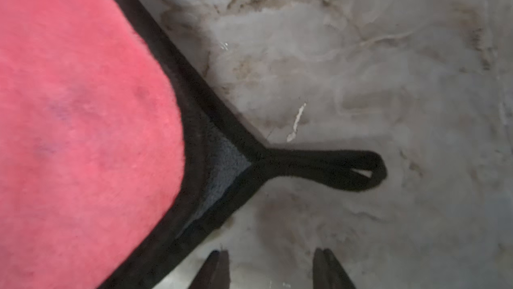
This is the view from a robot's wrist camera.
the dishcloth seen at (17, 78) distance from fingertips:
11.0cm
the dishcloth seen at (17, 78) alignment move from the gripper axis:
9.2cm to the left / 5.4cm up
